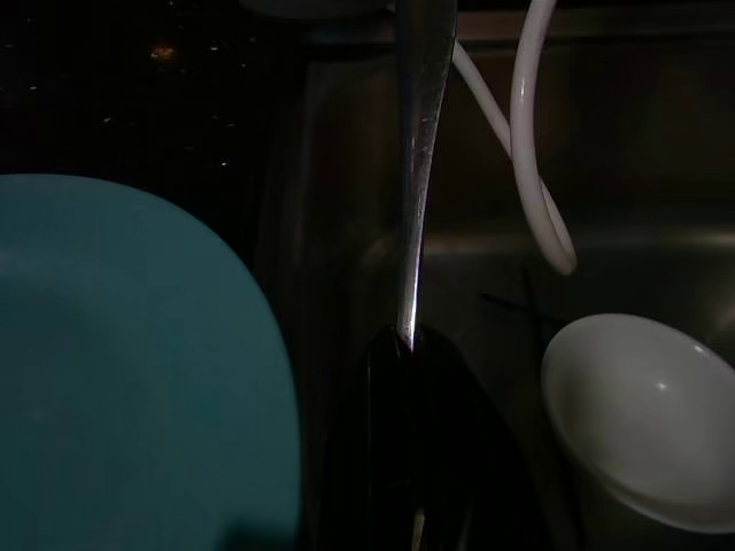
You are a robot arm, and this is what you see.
What distance separates the surface at (318, 31) from the camera?
(a) 0.155m
(b) 0.283m

b

What's the range from the camera to the surface at (335, 23)?
(a) 0.191m
(b) 0.427m
(c) 0.286m

c

depth of the utensil handle at pixel (423, 138)
(a) 0.193m
(b) 0.671m
(c) 0.360m
(d) 0.104m

d

